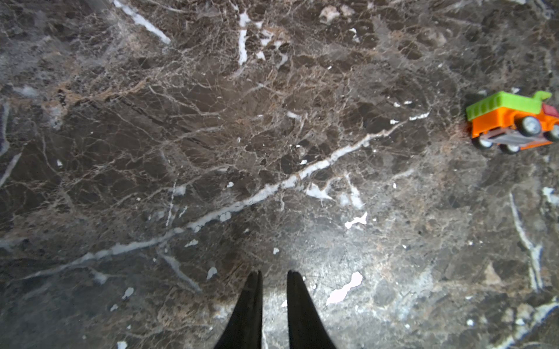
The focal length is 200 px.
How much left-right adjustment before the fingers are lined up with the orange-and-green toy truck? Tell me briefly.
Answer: Approximately 6.1 inches to the right.
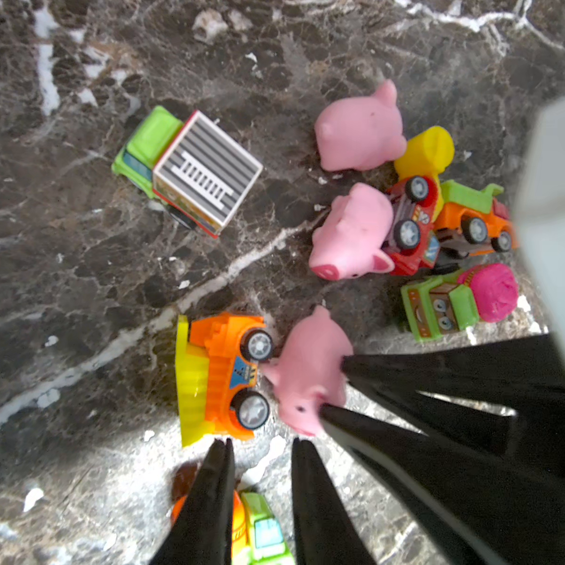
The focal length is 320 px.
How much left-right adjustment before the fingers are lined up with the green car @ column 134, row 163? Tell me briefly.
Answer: Approximately 1.8 inches to the left.
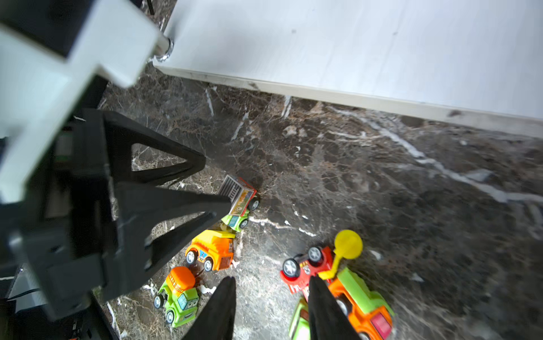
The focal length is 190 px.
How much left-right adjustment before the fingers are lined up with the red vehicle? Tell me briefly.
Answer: Approximately 1.0 inches to the right.
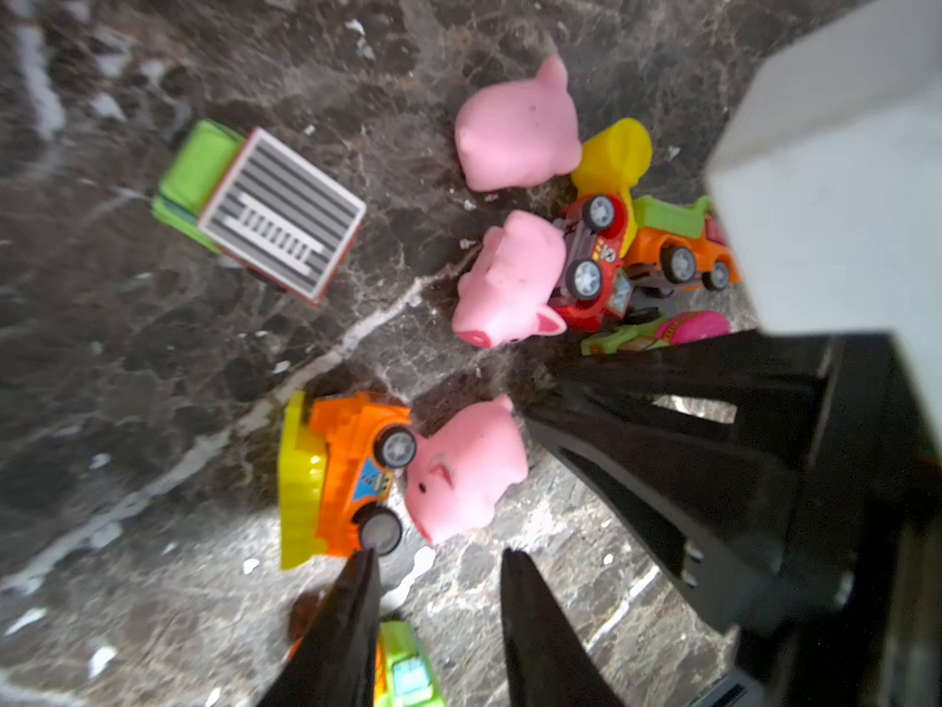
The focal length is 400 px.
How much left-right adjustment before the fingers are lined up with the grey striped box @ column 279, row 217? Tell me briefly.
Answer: Approximately 1.5 inches to the left.
